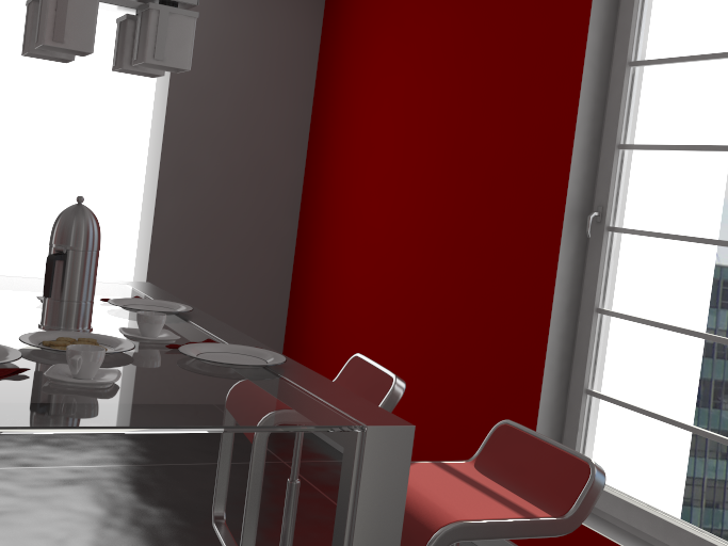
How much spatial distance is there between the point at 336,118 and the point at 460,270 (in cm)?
164

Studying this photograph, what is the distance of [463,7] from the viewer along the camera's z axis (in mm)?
4322

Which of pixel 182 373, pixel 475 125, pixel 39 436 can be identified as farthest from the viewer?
pixel 39 436

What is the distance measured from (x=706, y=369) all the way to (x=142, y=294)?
182 cm

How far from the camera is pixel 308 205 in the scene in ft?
18.7

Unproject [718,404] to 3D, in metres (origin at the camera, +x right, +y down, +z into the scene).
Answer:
(1.14, 0.42, 3.06)

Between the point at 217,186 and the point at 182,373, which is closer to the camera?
the point at 182,373

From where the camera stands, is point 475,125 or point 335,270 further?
point 335,270

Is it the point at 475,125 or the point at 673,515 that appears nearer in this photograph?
the point at 673,515

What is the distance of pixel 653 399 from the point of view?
3.31 metres

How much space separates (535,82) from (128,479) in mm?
2440

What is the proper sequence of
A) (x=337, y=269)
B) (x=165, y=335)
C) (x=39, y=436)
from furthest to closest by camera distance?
1. (x=337, y=269)
2. (x=39, y=436)
3. (x=165, y=335)

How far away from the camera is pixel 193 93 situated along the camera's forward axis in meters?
5.41

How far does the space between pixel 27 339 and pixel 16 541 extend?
1890 mm

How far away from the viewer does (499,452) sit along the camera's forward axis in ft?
7.59

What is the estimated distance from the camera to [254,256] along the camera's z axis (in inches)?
225

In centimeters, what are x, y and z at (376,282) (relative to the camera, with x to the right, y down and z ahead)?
(7, 5, 487)

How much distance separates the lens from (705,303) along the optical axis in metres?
3.13

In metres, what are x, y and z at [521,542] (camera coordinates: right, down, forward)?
(0.61, 1.03, 3.70)

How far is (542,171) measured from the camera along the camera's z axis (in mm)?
3733

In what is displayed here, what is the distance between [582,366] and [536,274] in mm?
394

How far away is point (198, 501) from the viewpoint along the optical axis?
4024 millimetres

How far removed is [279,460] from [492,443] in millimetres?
2580
